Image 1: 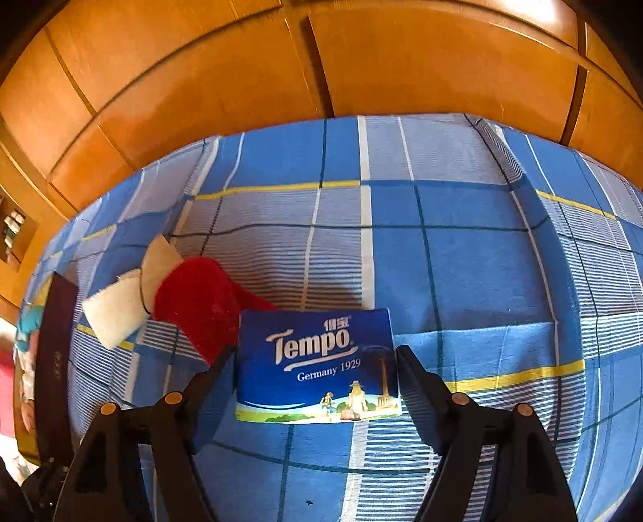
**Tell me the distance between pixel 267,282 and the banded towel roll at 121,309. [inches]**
4.8

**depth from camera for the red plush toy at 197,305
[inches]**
4.9

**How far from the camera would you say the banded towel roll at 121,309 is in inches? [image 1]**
5.8

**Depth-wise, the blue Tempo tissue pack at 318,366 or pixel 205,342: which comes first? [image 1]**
blue Tempo tissue pack at 318,366

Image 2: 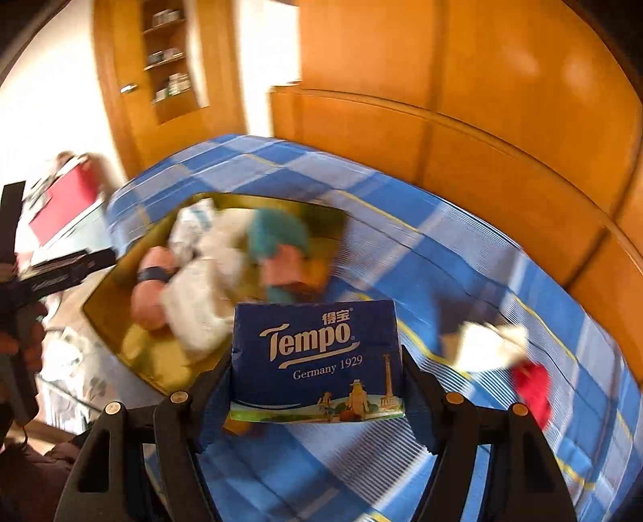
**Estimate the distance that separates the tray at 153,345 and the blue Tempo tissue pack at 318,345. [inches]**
9.4

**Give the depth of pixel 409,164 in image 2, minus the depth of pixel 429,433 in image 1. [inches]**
14.6

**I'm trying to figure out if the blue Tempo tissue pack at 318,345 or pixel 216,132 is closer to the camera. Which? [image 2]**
blue Tempo tissue pack at 318,345

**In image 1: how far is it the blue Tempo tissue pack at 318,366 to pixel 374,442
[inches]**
2.1

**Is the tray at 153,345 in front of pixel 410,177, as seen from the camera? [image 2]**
yes

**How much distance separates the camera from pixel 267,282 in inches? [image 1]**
6.4

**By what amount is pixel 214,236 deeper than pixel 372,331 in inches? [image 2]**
8.4

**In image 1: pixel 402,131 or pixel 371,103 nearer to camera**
pixel 402,131

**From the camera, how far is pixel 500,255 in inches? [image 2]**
12.0

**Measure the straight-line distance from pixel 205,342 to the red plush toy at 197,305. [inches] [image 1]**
0.8

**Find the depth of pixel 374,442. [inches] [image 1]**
4.1

